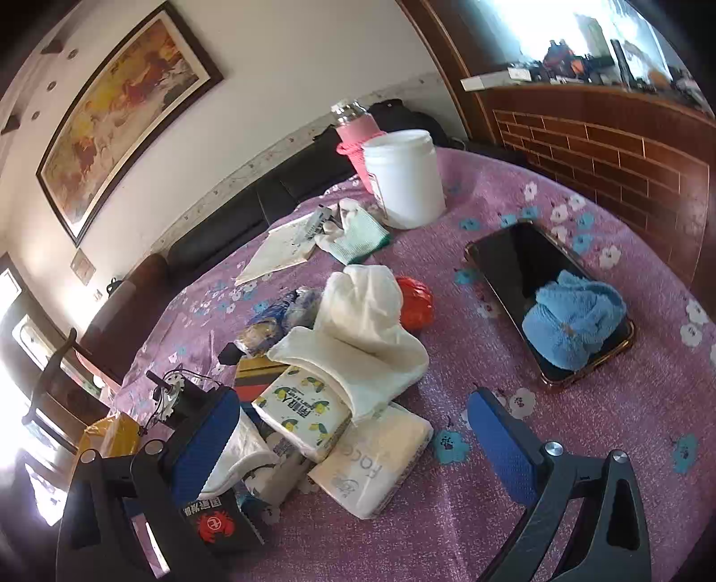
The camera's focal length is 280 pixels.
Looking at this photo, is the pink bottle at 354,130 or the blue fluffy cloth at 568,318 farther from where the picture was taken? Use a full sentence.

Out of the pink bottle at 354,130 and the blue fluffy cloth at 568,318, the one further from the camera is the pink bottle.

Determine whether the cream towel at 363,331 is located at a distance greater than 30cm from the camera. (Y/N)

N

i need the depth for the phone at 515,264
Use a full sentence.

The phone at 515,264 lies at roughly 19.2cm from the camera.

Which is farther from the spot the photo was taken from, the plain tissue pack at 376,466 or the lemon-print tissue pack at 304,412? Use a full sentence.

Looking at the plain tissue pack at 376,466 and the lemon-print tissue pack at 304,412, the one further back is the lemon-print tissue pack.

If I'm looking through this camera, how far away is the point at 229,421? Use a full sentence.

The depth of the point at 229,421 is 9.7cm.

